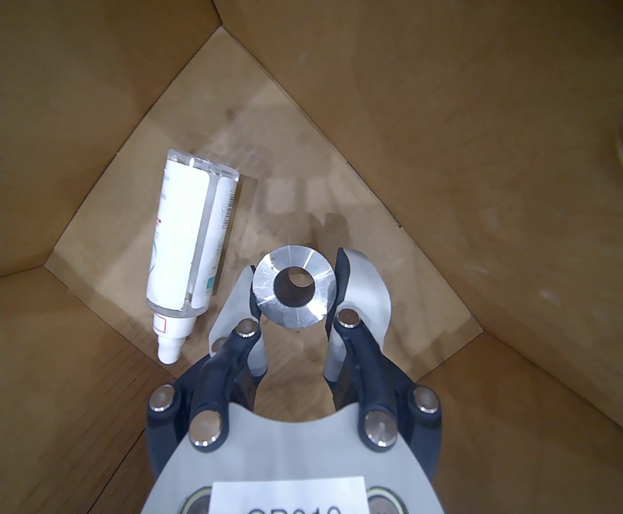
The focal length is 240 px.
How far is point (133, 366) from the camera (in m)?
0.177
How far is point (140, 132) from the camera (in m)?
0.150
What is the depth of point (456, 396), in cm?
17.2
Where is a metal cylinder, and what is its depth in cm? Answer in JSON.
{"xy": [290, 302], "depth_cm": 10.3}
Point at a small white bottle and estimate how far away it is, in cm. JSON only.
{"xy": [197, 193], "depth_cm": 12.5}
